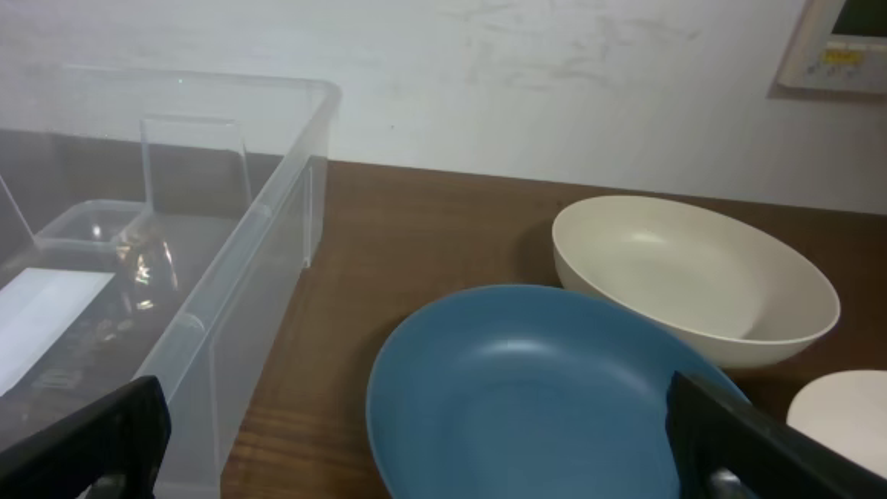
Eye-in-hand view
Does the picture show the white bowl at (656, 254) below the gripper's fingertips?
No.
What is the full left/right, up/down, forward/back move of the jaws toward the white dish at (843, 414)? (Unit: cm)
25.2cm right, 14.8cm down and 14.3cm forward in the gripper frame.
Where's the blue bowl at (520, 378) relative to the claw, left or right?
I'm going with right.
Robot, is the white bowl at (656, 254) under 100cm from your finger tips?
yes
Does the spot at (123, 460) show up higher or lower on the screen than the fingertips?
In the image, the spot at (123, 460) appears lower than the fingertips.
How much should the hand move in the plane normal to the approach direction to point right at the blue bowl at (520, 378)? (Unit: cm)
The alignment correction needed for the blue bowl at (520, 378) in the gripper frame is 7.5cm right and 15.8cm down.
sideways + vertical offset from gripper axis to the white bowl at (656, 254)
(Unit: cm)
The in-plane displacement from the gripper axis to the white bowl at (656, 254) amounts to 23.6cm right and 15.2cm down.
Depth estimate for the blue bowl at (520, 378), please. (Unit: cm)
It's roughly 32.6cm from the lens.
